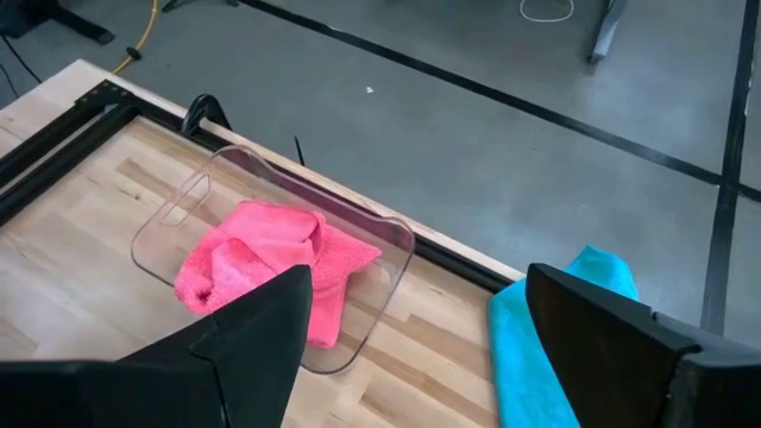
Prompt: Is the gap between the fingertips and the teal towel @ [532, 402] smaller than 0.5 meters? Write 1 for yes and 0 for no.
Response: 1

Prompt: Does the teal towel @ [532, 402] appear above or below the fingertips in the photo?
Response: below

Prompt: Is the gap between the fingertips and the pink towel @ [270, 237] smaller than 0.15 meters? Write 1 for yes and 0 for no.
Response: 0

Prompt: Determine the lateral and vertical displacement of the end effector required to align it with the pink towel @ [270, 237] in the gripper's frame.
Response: left: 0.141 meters, down: 0.119 meters

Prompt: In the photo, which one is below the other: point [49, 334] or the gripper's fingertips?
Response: point [49, 334]

